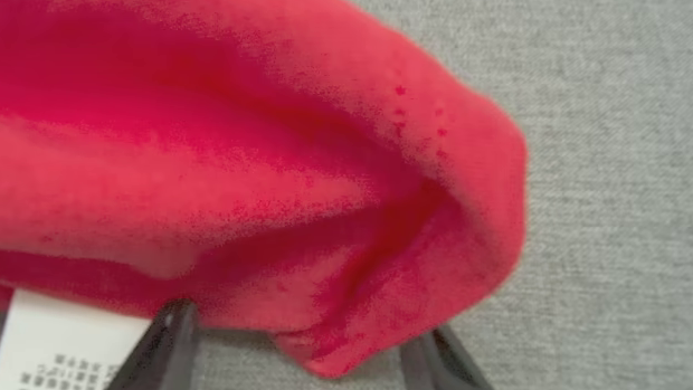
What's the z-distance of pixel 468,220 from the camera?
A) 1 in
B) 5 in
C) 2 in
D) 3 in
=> D)
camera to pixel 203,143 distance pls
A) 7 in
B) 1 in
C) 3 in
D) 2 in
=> C)
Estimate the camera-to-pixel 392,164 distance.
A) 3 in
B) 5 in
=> A)
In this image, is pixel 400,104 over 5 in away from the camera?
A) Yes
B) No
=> B)
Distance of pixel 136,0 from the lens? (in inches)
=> 3 in
